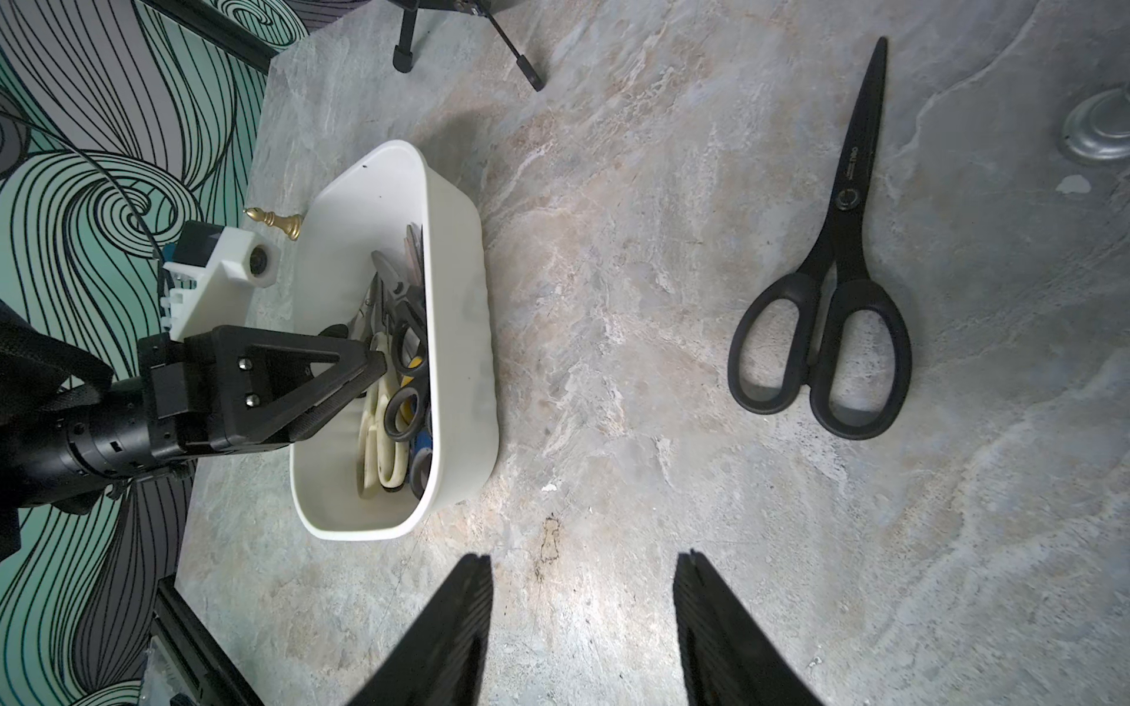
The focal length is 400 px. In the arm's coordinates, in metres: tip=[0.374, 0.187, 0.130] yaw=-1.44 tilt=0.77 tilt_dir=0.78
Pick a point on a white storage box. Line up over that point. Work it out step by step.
White storage box: pixel (464, 306)
Where the gripper would land: (701, 482)
Error right in the picture: about -0.141 m
Error up in the picture: about 0.095 m
Picture right, in the arm's axes = (cos(yaw), sin(yaw)) = (cos(-1.44), sin(-1.44)) = (0.130, -0.991)
Picture up, in the arm's axes = (-sin(yaw), cos(yaw)) = (0.991, 0.130)
Move = error right * picture right + error up * picture up = -0.141 * (0.130, -0.991) + 0.095 * (0.991, 0.130) = (0.076, 0.152) m
Target = tip + move = (0.374, 0.187) + (0.076, 0.152) = (0.450, 0.339) m
Distance to move = sqrt(0.076^2 + 0.152^2) = 0.170 m
Lined up already (within 0.02 m)? 0.170 >= 0.02, so no
